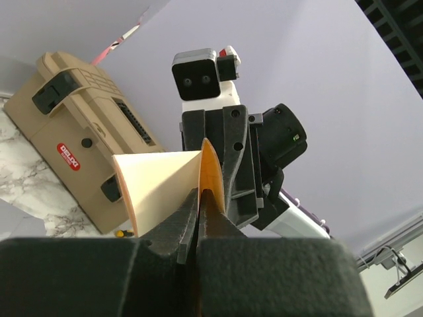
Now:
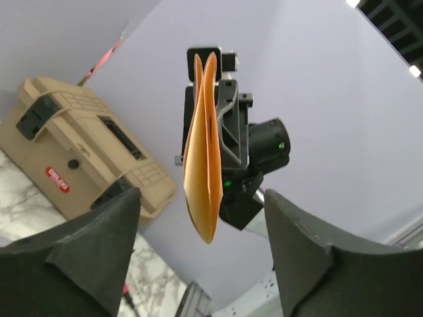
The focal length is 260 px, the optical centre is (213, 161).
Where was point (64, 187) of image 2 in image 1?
[75, 165]
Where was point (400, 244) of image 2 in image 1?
[386, 246]
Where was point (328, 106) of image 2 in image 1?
[333, 112]
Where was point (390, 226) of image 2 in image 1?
[378, 230]
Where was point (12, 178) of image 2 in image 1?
[23, 151]
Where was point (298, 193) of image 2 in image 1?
[296, 191]
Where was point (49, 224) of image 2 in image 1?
[57, 199]
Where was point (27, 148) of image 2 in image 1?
[40, 122]
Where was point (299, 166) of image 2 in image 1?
[300, 166]
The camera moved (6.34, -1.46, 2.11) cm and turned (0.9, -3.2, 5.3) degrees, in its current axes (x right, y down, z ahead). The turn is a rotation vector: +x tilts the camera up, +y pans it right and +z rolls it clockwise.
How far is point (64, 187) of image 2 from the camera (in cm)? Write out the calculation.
Match in image 1: (75, 165)
Lens distortion: small
Without the rotation = (75, 165) rotated by (-0.9, 3.2, -5.3) degrees = (94, 181)
Parallax in x = 94 − 64 = 30 px
Pixels from centre = 94 − 213 = -119 px
Depth = (focal length × move right − pixels from centre × move ahead) / parallax = (260 × 6.34 − (-119) × 2.11) / 30 = (1648.4 − (-251.09)) / 30 = 1899.49 / 30 = 63.3 cm
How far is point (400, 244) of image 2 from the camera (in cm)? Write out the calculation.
Match in image 1: (386, 246)
Lens distortion: small
Without the rotation = (386, 246) rotated by (-0.9, 3.2, -5.3) degrees = (416, 236)
Parallax in x = 416 − 400 = 16 px
Pixels from centre = 416 − 213 = 203 px
Depth = (focal length × move right − pixels from centre × move ahead) / parallax = (260 × 6.34 − 203 × 2.11) / 16 = (1648.4 − 428.33) / 16 = 1220.07 / 16 = 76.3 cm
